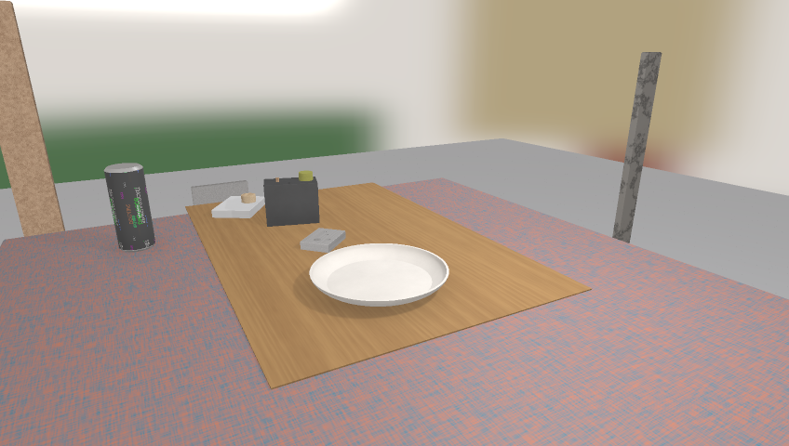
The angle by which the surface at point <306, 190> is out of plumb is 0 degrees.
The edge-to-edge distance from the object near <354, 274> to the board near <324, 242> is 46 mm.
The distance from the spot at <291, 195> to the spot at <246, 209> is 116 mm.
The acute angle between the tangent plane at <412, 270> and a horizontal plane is 0 degrees.
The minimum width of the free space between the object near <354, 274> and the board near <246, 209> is 287 mm.
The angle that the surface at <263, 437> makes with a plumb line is 90 degrees.
